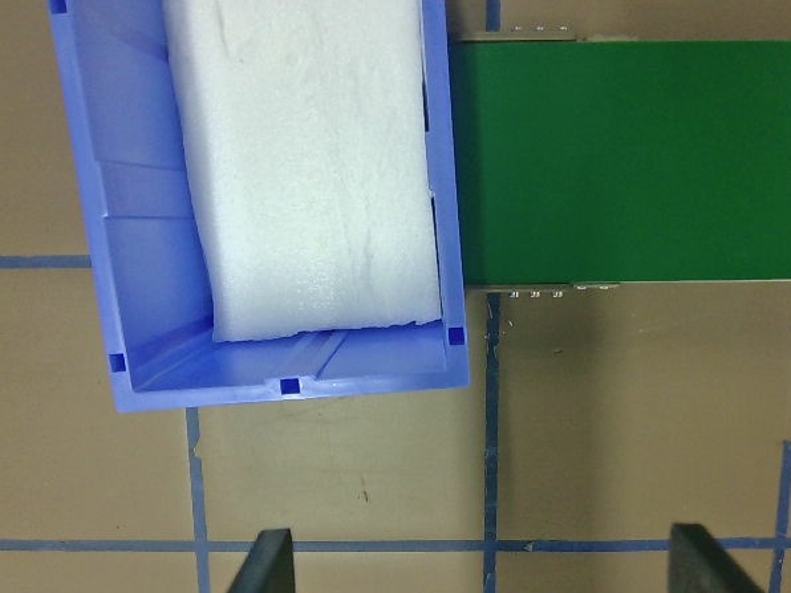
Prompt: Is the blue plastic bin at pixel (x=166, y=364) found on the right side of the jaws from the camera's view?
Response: no

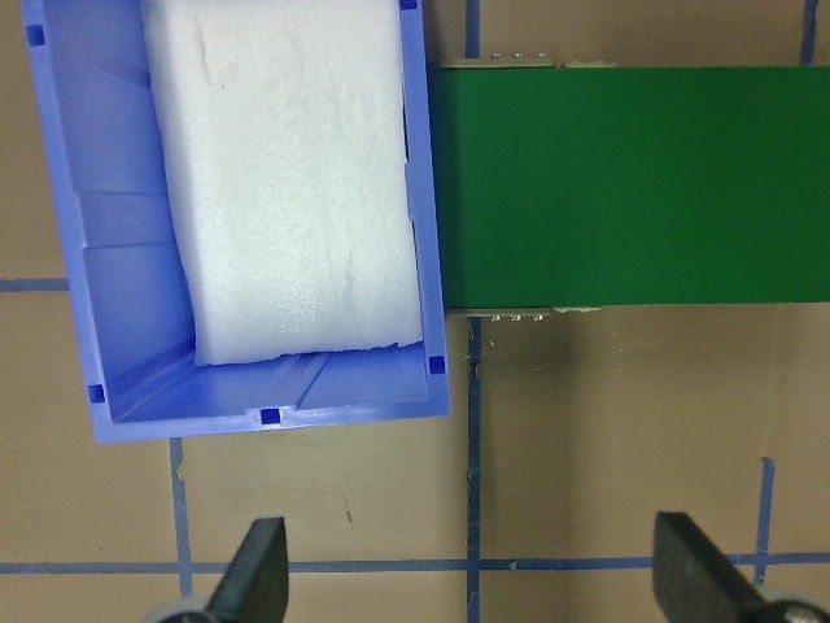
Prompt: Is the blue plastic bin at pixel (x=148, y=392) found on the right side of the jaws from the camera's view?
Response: no

